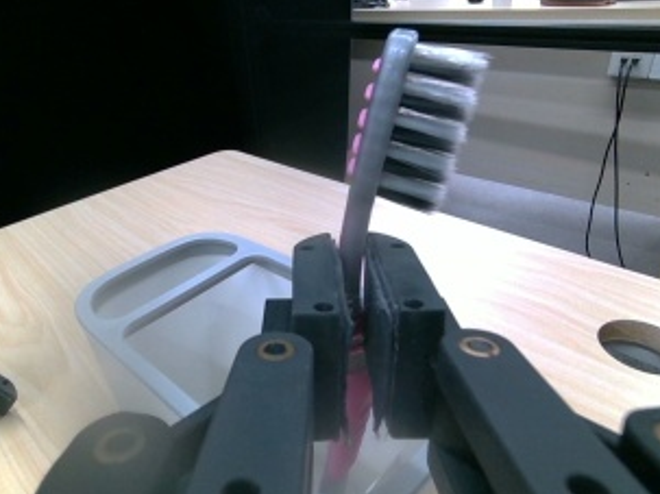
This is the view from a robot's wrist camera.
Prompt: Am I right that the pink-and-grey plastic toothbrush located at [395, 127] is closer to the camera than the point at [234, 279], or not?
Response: Yes

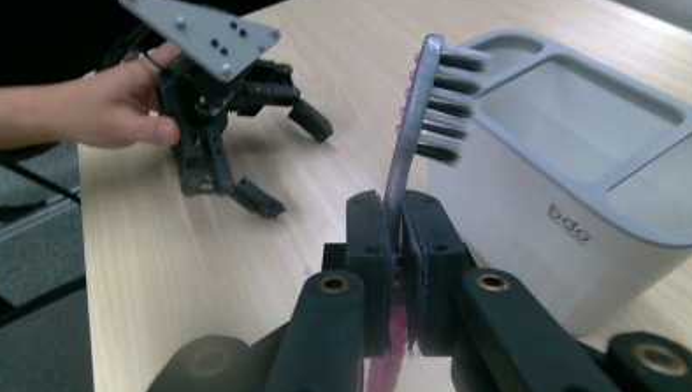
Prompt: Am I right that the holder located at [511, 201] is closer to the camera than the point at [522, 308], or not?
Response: No

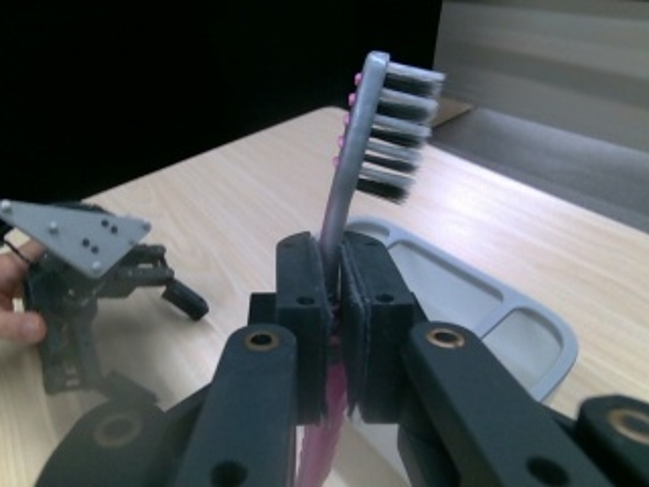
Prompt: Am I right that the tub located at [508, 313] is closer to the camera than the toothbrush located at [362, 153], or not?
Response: No

